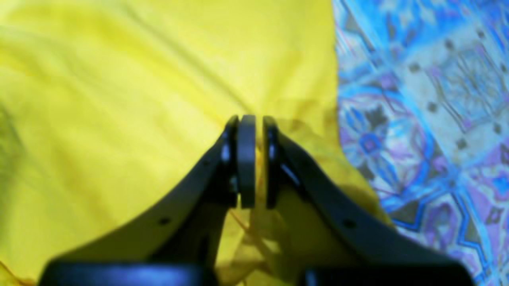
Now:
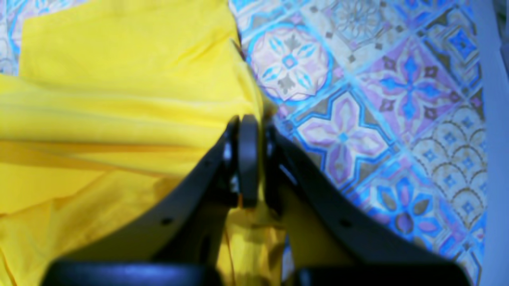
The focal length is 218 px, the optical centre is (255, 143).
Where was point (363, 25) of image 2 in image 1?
[484, 95]
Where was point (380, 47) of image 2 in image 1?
[504, 129]
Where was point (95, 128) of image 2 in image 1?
hidden
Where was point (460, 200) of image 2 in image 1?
out of view
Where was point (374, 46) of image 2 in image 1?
[496, 128]
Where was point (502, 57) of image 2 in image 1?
out of view
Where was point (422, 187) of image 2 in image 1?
out of view
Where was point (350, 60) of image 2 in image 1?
[458, 147]
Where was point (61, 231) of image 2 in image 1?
out of view
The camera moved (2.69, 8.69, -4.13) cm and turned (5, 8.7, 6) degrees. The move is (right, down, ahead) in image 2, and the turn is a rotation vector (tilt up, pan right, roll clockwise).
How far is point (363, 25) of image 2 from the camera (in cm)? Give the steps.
Match in image 1: (484, 95)
Lens distortion: small
Corrected for the turn = (484, 95) rotated by (-5, -8.7, -6) degrees = (416, 101)
Parallax in y = 101 − 25 = 76 px
Pixels from centre = 101 − 143 = -42 px
Depth = (focal length × move down − pixels from centre × move ahead) / parallax = (218 × 8.69 − (-42) × (-4.13)) / 76 = (1894.42 − 173.46) / 76 = 1720.96 / 76 = 22.6 cm
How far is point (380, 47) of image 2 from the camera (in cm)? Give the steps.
Match in image 1: (504, 129)
Lens distortion: too large to triangulate
Depth by eye ≈ 22.5 cm
